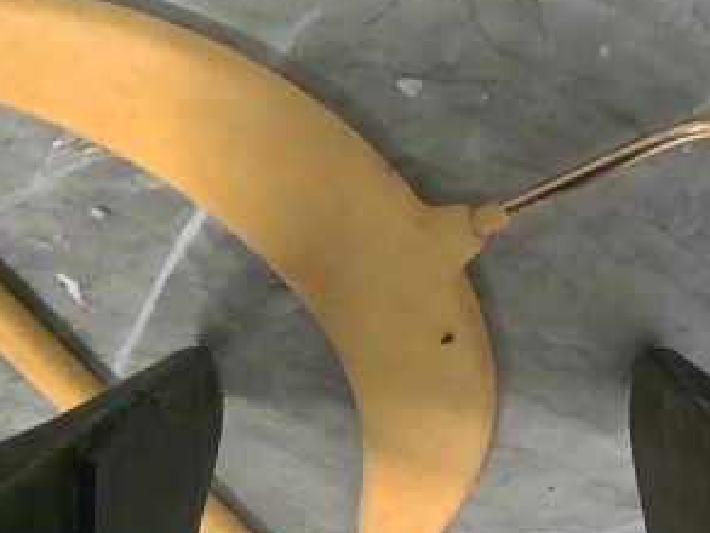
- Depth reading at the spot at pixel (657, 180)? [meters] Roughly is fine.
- 0.13 metres
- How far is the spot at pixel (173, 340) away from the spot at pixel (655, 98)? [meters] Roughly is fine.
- 0.08 metres
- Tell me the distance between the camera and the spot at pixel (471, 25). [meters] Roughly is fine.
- 0.12 metres
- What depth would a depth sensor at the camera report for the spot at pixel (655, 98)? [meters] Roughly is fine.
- 0.12 metres
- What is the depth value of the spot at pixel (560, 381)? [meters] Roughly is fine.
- 0.15 metres
